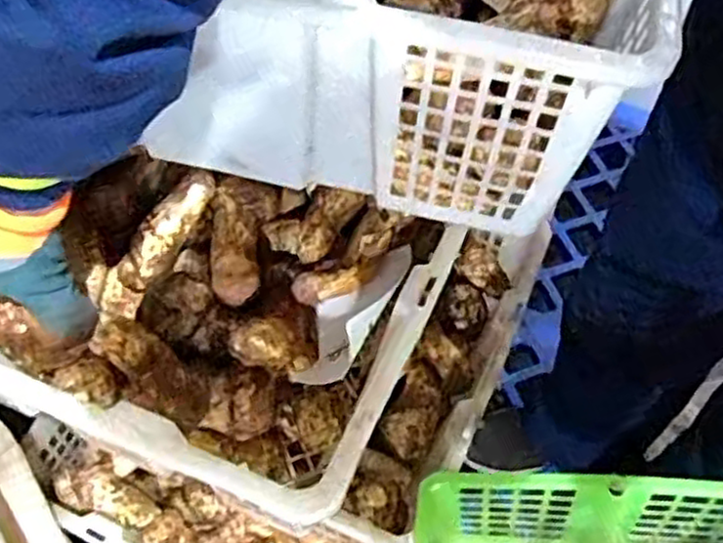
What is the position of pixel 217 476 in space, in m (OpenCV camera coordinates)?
(-0.075, 0.107, 0.386)

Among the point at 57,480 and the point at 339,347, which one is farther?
the point at 57,480

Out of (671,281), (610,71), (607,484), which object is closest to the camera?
(610,71)

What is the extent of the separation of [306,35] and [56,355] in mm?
256

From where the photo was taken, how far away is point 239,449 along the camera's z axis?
0.508m

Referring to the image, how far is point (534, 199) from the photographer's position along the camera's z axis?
44.2 cm

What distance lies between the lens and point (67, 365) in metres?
0.486

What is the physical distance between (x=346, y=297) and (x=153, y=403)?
156 mm

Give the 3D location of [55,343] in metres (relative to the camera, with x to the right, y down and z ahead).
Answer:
(-0.189, 0.044, 0.456)

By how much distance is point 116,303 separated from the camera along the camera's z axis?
1.804 ft

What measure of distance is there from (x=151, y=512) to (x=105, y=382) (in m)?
0.276

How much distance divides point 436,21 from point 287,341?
231 millimetres

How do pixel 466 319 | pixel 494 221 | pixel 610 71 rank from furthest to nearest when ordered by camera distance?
pixel 466 319 > pixel 494 221 > pixel 610 71

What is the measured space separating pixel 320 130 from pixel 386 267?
0.137m

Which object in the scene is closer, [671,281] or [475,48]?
[475,48]

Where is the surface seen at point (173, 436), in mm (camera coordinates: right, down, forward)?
(-102, 89, 400)

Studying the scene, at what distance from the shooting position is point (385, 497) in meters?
0.558

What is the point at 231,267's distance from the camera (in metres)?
0.527

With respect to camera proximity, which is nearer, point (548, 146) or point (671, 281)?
point (548, 146)

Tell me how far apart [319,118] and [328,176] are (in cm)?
5.8

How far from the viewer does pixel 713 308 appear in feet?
1.972

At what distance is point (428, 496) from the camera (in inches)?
16.20

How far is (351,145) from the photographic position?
443 millimetres
